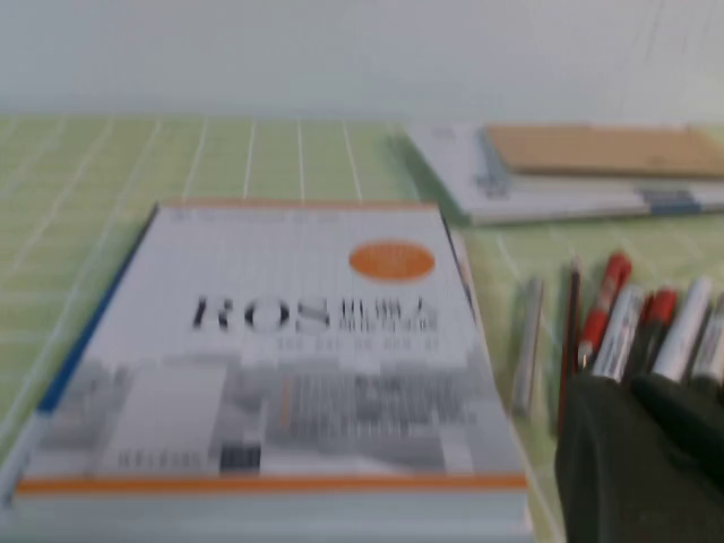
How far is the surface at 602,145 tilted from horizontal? 2°
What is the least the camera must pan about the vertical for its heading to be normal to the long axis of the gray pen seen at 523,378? 74°
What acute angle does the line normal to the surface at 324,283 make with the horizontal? 89°
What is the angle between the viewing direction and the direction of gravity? 60°
